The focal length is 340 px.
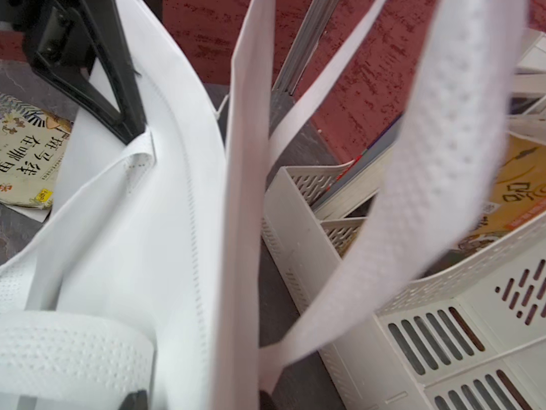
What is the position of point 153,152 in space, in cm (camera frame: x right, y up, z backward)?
(-5.6, 2.3, -14.9)

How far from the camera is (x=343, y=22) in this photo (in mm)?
707

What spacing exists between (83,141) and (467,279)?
458 mm

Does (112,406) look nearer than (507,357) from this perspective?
Yes

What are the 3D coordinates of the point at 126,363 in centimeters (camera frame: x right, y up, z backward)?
(-4.2, -4.2, -8.9)

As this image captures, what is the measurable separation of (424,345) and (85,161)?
43.7 cm

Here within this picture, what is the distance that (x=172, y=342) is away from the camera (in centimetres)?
9.2

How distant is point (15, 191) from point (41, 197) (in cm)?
2.7

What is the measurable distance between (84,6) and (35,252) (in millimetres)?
116

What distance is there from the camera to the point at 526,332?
1.575ft

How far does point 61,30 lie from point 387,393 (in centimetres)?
35.1

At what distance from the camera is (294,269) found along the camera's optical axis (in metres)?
0.408

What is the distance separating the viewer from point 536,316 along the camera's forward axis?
47.2cm

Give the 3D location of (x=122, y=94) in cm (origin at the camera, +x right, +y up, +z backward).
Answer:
(-7.4, 5.0, -15.5)

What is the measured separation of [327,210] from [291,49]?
1.429ft

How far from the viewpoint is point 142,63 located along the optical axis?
151mm

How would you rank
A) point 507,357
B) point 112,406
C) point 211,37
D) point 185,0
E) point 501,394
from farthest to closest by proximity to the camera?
1. point 211,37
2. point 185,0
3. point 507,357
4. point 501,394
5. point 112,406

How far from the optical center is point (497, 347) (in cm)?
50.1

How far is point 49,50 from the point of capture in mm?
163

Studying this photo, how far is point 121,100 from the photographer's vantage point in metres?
0.157

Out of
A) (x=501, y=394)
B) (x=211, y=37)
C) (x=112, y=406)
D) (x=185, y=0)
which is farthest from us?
(x=211, y=37)

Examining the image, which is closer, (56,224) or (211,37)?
(56,224)

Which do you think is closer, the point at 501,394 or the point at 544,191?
the point at 544,191
